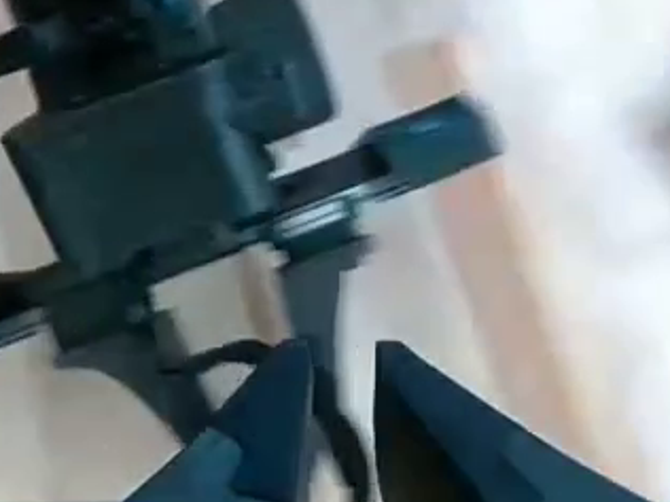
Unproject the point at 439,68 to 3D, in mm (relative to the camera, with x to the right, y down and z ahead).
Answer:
(46, -81, 311)

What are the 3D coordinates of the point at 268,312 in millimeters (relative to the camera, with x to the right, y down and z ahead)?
(-28, 25, 280)

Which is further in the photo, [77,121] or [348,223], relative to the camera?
[348,223]

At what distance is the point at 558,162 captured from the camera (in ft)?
1.002

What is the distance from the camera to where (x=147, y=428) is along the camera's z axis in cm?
26.5

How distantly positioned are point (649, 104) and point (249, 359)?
21.0 cm

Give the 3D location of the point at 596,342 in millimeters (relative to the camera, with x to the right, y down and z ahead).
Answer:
(106, 37, 288)

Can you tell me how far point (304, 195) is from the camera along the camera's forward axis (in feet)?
0.676

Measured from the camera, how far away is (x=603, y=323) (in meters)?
0.290

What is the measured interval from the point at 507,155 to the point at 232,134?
0.582 ft

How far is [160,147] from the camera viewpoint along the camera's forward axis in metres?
0.151

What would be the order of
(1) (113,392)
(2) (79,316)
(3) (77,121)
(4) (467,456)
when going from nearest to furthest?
(4) (467,456) < (3) (77,121) < (2) (79,316) < (1) (113,392)

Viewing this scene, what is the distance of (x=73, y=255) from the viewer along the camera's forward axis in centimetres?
15.7

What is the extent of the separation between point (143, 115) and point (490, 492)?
0.115 m

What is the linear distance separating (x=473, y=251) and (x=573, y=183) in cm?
5.4

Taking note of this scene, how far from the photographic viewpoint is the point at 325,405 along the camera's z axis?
0.223 m

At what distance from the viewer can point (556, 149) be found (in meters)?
0.307

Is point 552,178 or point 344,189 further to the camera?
point 552,178

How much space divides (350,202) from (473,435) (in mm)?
139

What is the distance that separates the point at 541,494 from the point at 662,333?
257 mm

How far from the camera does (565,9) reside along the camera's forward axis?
1.059ft

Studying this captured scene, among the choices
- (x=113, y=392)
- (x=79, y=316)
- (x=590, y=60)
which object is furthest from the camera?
(x=590, y=60)

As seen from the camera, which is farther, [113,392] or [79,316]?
[113,392]
